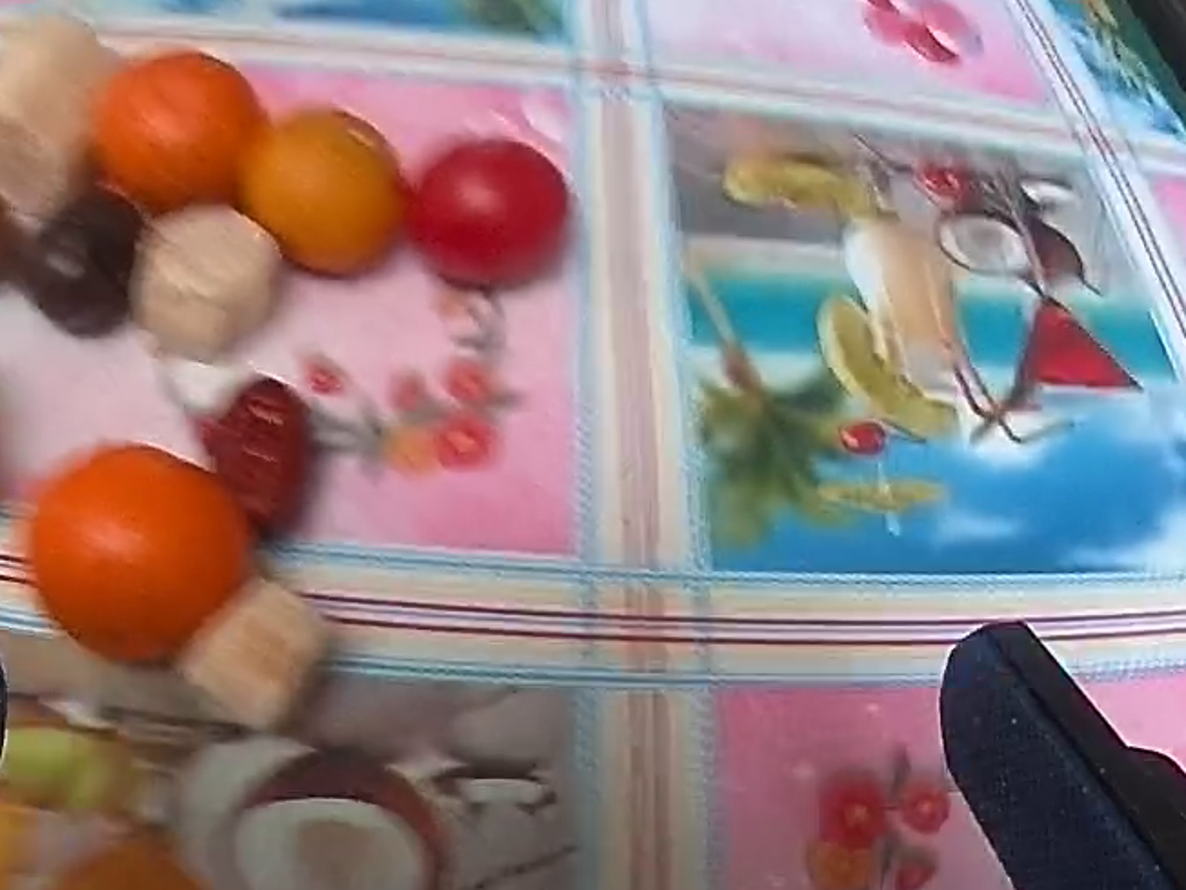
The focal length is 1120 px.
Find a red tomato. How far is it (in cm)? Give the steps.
Position in the image: (490, 199)
Endpoints: (408, 212), (568, 212)
Apparent size = 568 - 408 = 160 px
Actual size ≈ 3.1 cm
Distance = focal length · actual size / apparent size = 1120 · 3.1 / 160 = 21.7 cm
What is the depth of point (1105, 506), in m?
0.199
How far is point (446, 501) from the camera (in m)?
0.193
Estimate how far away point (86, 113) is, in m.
0.223
